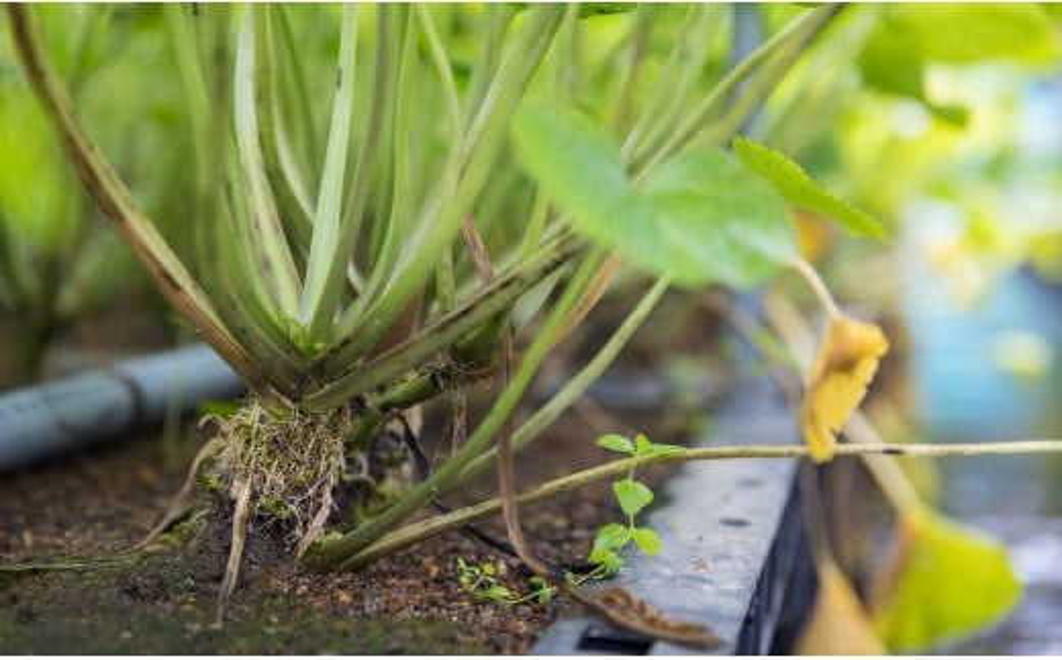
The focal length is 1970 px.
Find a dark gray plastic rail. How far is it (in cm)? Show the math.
Position in the image: (719, 548)
Endpoints: (648, 654), (795, 428)
Span in the image = √((795 − 648)² + (654 − 428)²) = 270 px
True span ≈ 9.6 cm
Distance = focal length × true span ÷ span in the image = 1970 × 9.6 ÷ 270 = 70.0 cm
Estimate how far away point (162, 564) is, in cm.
62.8
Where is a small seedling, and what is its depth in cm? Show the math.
Position in the image: (628, 505)
Endpoints: (611, 575), (642, 434)
Span in the image = √((642 − 611)² + (575 − 434)²) = 144 px
True span ≈ 4.4 cm
Distance = focal length × true span ÷ span in the image = 1970 × 4.4 ÷ 144 = 60.2 cm
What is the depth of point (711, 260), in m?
0.51
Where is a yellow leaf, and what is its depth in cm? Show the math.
Position in the image: (940, 583)
Endpoints: (875, 622), (1005, 548)
Span in the image = √((1005 − 875)² + (622 − 548)²) = 150 px
True span ≈ 5.5 cm
Distance = focal length × true span ÷ span in the image = 1970 × 5.5 ÷ 150 = 72.2 cm
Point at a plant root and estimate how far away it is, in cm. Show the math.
Position in the image: (278, 475)
Endpoints: (217, 620), (307, 411)
Span in the image = √((307 − 217)² + (620 − 411)²) = 228 px
True span ≈ 7.2 cm
Distance = focal length × true span ÷ span in the image = 1970 × 7.2 ÷ 228 = 62.2 cm
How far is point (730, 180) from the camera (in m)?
0.52
